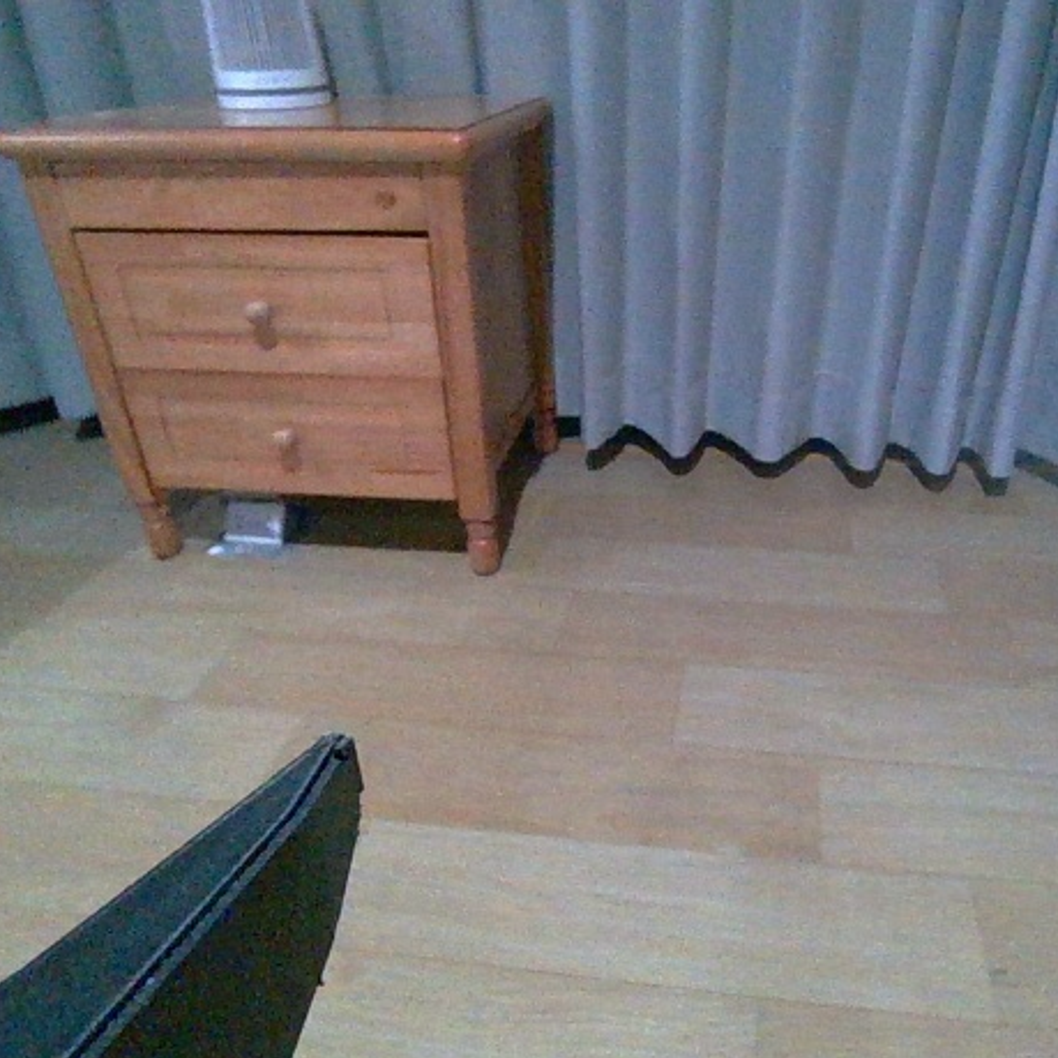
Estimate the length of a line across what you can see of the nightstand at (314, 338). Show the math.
Physical span ≈ 53.0 cm
Edge pixels: (79, 344), (547, 333)
Apparent span = √((547 - 79)² + (344 - 333)²) = 468 px
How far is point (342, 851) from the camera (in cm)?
9.5
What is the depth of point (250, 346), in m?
0.94
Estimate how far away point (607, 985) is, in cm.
66.6
